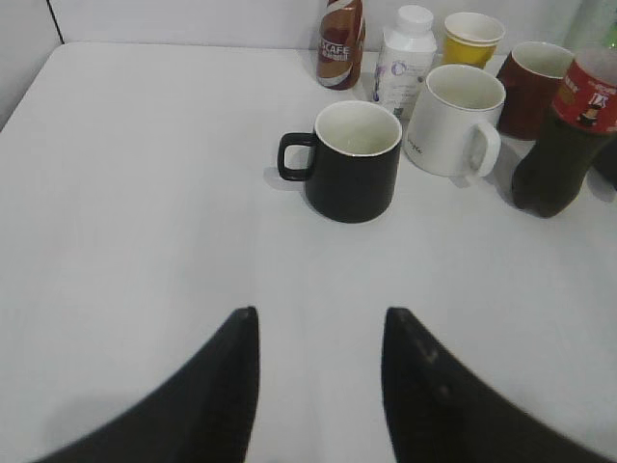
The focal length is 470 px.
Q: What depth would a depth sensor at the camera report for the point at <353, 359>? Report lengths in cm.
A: 36.6 cm
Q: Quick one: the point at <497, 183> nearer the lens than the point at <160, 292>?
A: no
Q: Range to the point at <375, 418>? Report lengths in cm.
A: 33.8 cm
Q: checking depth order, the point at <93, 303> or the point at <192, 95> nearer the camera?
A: the point at <93, 303>
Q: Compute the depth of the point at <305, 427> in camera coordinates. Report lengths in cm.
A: 33.1 cm
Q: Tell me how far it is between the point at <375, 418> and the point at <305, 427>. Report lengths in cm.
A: 5.0 cm
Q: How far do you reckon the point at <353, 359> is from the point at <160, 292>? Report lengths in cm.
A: 16.8 cm
